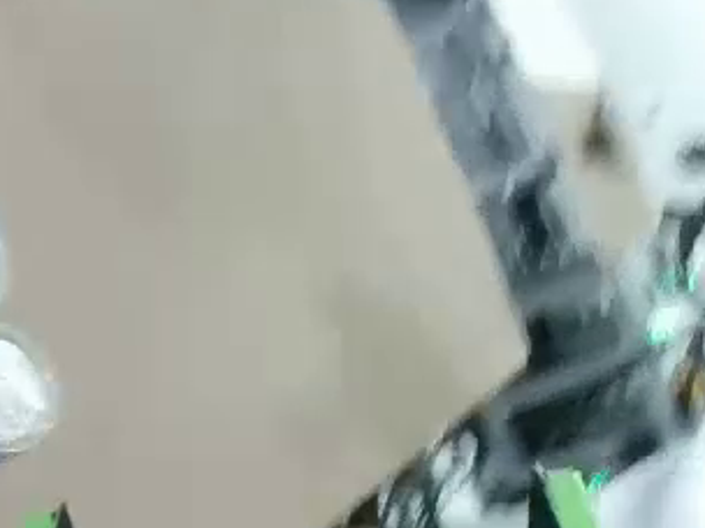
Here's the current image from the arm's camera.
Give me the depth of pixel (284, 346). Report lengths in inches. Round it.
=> It's roughly 29 inches from the lens.
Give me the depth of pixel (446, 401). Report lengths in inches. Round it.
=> It's roughly 37 inches from the lens.
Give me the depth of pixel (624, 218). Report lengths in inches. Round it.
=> It's roughly 115 inches from the lens.
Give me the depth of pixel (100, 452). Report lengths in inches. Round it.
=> It's roughly 21 inches from the lens.
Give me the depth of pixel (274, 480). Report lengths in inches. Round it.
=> It's roughly 26 inches from the lens.
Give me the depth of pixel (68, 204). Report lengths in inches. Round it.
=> It's roughly 23 inches from the lens.
